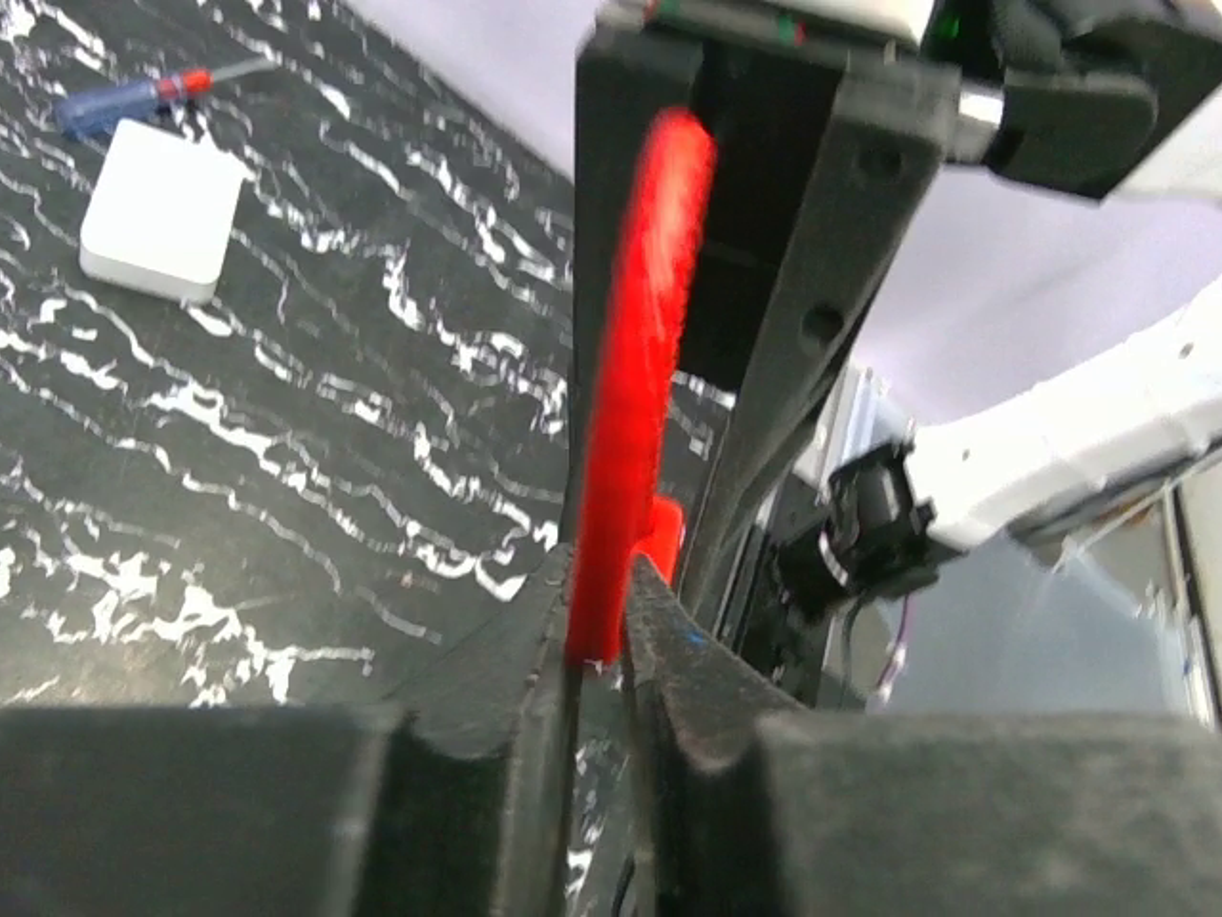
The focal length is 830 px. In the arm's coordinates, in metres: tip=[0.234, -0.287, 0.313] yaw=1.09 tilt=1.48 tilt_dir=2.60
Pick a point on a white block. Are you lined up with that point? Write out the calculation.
White block: pixel (157, 228)
Where the gripper would land, going straight down: (244, 827)
Offset right in the image ≈ -0.121 m
Offset up in the image ≈ 0.298 m
Image right, in the arm's axes = (cos(yaw), sin(yaw)) = (cos(1.09), sin(1.09)) = (0.462, 0.887)
Image up, in the arm's axes = (-sin(yaw), cos(yaw)) = (-0.887, 0.462)
Move = offset right × image right + offset up × image up = -0.121 × (0.462, 0.887) + 0.298 × (-0.887, 0.462) = (-0.320, 0.030) m
Goal = tip + move = (0.234, -0.287) + (-0.320, 0.030) = (-0.086, -0.257) m
Length of the move = √((-0.320)² + 0.030²) = 0.321 m
Lined up (within 0.02 m)? 0.321 ≥ 0.02, so no
